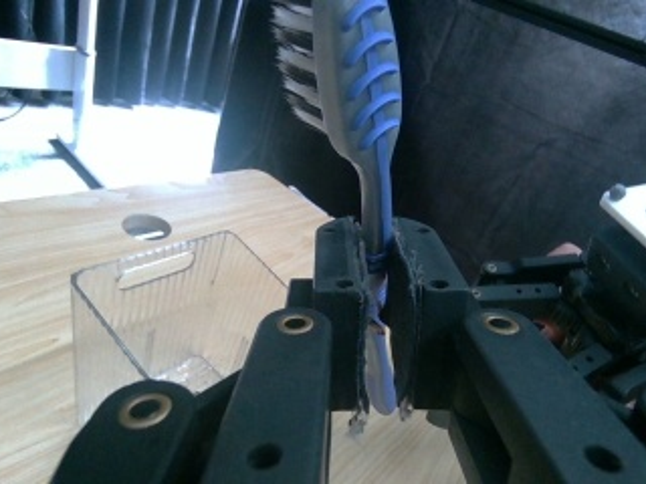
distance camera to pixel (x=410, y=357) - 3.2in.
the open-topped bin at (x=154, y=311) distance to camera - 11.3in.
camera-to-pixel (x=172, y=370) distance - 13.1in.
